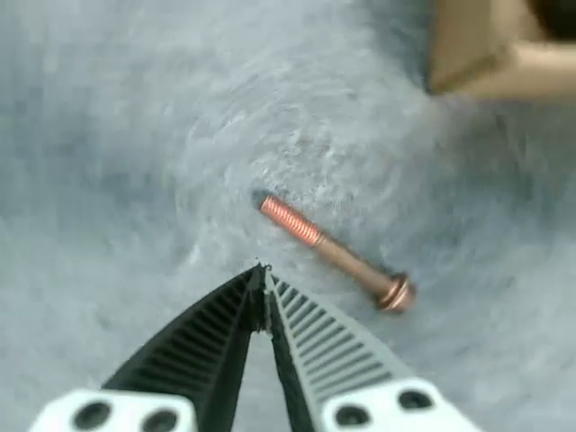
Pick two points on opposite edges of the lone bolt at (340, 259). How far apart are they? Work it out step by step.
Real size: about 7.8 cm
Edge pixels: (259, 210), (410, 302)
Size in pixels = sqrt((410 - 259)^2 + (302 - 210)^2) = 177 px
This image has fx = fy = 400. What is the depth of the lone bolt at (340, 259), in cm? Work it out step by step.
Depth = focal length * real size / size in pixels = 400 * 7.8 / 177 = 17.6 cm
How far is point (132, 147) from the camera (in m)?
0.173
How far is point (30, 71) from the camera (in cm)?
16.8
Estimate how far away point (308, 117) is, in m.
0.176
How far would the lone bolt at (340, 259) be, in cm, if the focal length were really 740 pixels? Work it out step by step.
Depth = focal length * real size / size in pixels = 740 * 7.8 / 177 = 32.6 cm
